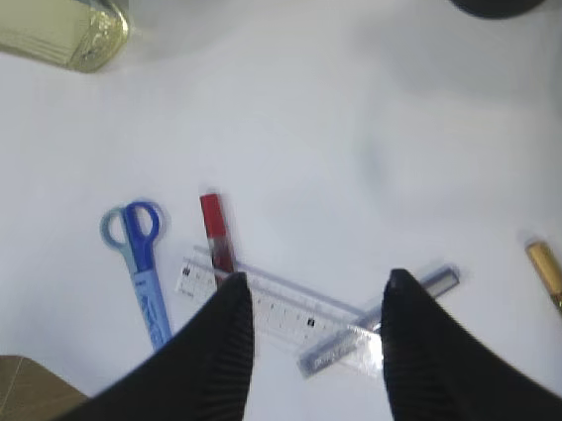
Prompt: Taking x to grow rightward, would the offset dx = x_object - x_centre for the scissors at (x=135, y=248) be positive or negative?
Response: Negative

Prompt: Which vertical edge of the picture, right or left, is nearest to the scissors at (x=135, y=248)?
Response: Left

